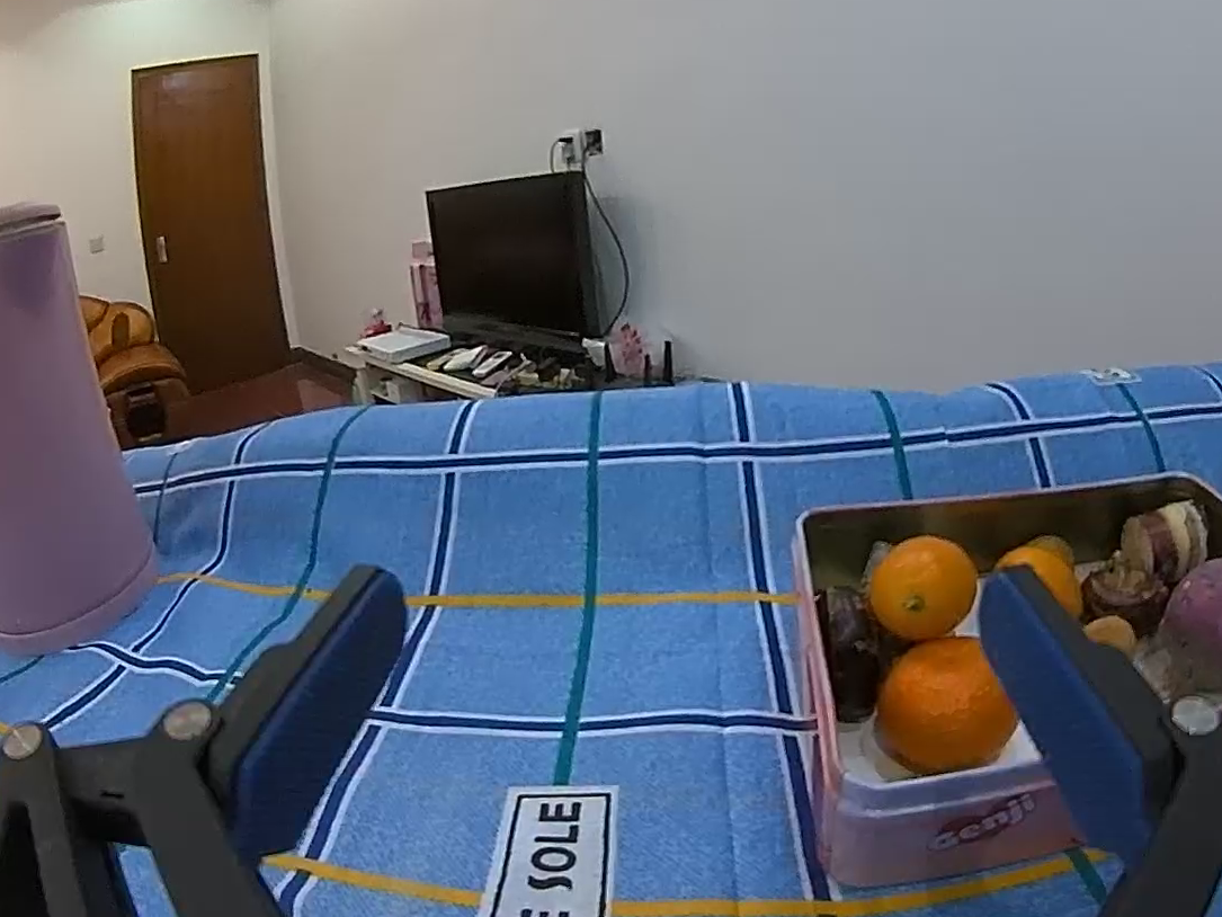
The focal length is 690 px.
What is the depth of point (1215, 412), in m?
0.33
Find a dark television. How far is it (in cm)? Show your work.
Pixel: (513, 242)
Edges: (504, 179), (523, 328)
Span in pixels = √((523 - 504)² + (328 - 179)²) = 150 px
Actual span ≈ 43.8 cm
Depth = focal length · actual span / span in pixels = 690 · 43.8 / 150 = 201.5 cm
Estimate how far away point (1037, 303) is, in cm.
116.6
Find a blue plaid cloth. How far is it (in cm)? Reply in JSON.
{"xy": [550, 527], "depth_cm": 33.0}
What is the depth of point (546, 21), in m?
1.81
